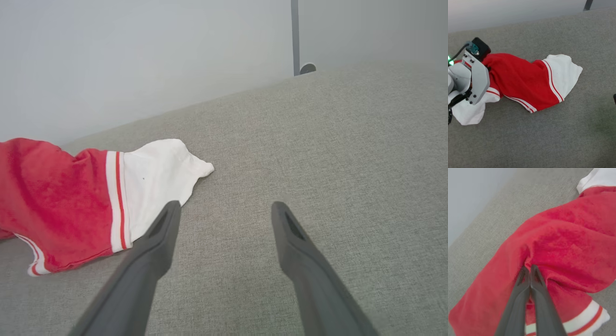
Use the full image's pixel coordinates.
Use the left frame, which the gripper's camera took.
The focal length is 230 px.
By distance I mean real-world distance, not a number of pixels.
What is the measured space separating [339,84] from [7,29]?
64.2 cm

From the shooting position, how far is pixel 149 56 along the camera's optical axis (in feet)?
1.72

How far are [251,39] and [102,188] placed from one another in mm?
461

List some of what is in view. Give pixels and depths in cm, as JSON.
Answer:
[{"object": "garment", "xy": [56, 196], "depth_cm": 23.4}, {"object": "thin dark pole", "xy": [294, 37], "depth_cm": 54.7}]

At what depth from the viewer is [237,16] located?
48.6 cm

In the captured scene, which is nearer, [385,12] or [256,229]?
[256,229]

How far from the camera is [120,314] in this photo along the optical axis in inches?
2.43

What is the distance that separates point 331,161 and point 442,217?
10.0 cm

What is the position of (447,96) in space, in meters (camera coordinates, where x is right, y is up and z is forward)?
(0.279, 0.090, 0.280)

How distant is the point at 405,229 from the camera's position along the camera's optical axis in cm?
18.4

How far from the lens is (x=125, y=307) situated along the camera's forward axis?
0.06 m

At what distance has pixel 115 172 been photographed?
249 millimetres

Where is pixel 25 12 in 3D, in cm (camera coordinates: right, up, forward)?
(-38.8, 30.5, 42.7)

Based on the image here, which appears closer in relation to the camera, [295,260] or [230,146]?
[295,260]

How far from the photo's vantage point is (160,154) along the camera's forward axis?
268 mm

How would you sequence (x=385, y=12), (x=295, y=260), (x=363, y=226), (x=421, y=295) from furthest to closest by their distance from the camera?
(x=385, y=12)
(x=363, y=226)
(x=421, y=295)
(x=295, y=260)

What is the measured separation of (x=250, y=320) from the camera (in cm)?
16.9

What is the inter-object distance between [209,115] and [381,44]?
57.8cm
